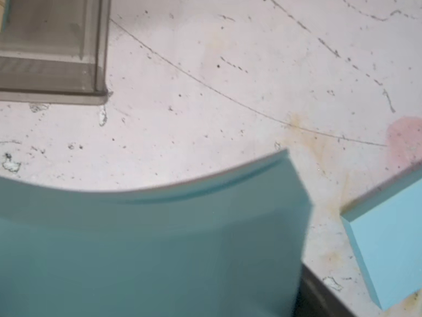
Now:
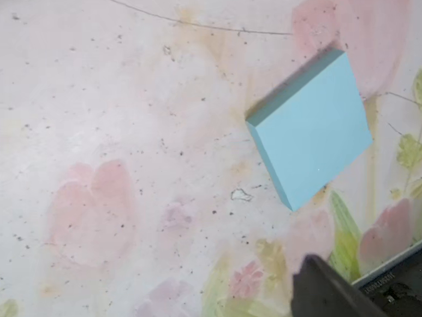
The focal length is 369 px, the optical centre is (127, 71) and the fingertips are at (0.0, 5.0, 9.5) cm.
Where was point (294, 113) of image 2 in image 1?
[387, 215]
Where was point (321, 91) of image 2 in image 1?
[414, 200]
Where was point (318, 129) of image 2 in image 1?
[409, 235]
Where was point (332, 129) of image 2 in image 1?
out of view
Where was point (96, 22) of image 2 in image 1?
[226, 118]
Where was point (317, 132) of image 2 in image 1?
[409, 238]
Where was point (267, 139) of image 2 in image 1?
[359, 235]
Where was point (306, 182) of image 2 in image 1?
[397, 285]
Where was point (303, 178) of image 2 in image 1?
[394, 280]
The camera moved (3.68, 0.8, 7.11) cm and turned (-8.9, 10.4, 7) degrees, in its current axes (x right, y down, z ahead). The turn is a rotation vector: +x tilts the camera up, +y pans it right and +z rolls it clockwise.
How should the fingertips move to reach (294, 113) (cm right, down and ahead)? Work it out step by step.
In image 1: (387, 215)
Lens distortion: small
Corrected for the turn = (387, 215) rotated by (8.9, -10.4, -7) degrees = (300, 117)
Disparity in x = 300 − 294 = 6 px, too small to triangulate
Depth by eye ≈ 23.3 cm
Right of the camera ≈ 10.5 cm
Down from the camera ≈ 2.5 cm
Offset = (right, down, depth) − fingertips = (10.5, 2.5, 23.3) − (0.0, 5.0, 9.5) = (10.5, -2.5, 13.8) cm
If I closed now, would that point be between the fingertips? no
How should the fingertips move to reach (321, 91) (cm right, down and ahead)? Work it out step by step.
In image 1: (414, 200)
Lens distortion: small, but non-square pixels can throw off triangulation
Depth by eye ≈ 23.7 cm
Right of the camera = (x − centre x) × depth ÷ focal length = (321 − 127) × 23.7 ÷ 369 = 12.5 cm
Down from the camera = (y − centre y) × depth ÷ focal length = (91 − 71) × 23.7 ÷ 369 = 1.3 cm
Offset = (right, down, depth) − fingertips = (12.5, 1.3, 23.7) − (0.0, 5.0, 9.5) = (12.5, -3.7, 14.2) cm
If I closed now, would that point be between the fingertips? no
